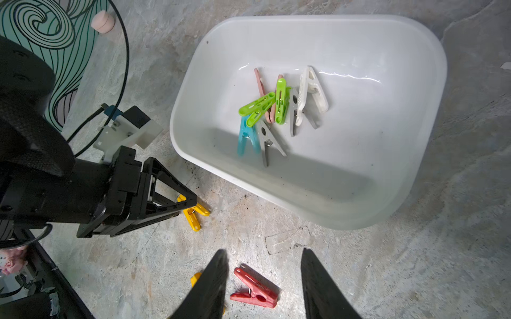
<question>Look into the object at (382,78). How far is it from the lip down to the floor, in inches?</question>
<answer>2.5</answer>
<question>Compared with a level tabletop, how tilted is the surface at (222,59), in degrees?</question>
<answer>84</answer>
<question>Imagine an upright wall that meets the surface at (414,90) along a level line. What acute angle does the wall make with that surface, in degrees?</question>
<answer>4</answer>
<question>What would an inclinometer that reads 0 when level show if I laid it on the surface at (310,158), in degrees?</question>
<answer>1</answer>
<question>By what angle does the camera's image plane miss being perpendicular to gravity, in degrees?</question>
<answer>26</answer>
